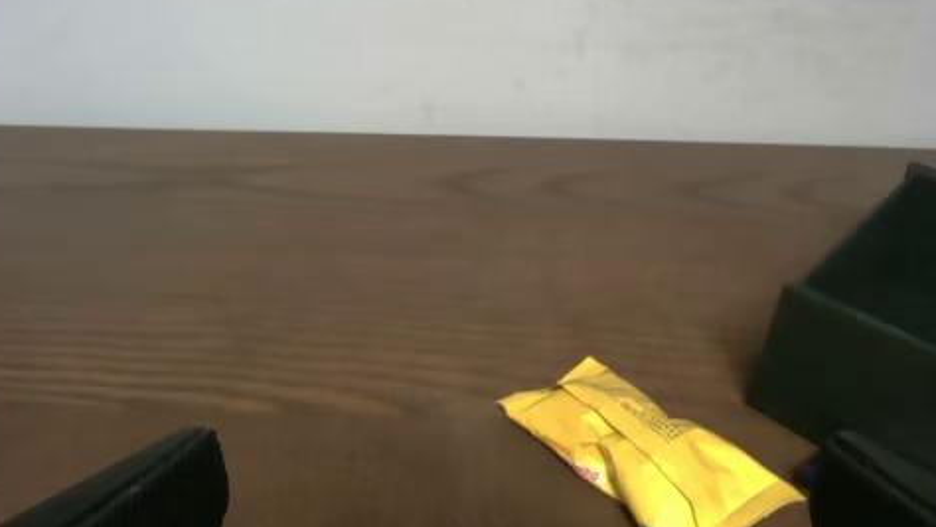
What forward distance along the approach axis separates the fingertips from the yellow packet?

About 12.5 cm, forward only.

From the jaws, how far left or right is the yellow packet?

It comes to 5.8 cm right.

